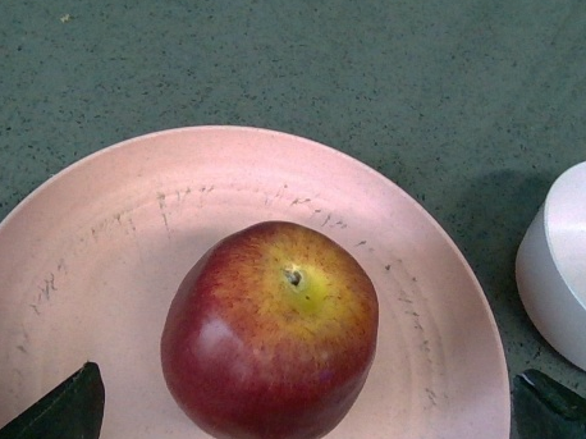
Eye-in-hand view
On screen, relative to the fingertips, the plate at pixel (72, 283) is higher.
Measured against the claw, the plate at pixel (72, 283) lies left.
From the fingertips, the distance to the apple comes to 0.054 m.
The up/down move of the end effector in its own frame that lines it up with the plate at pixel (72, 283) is 0.048 m down.
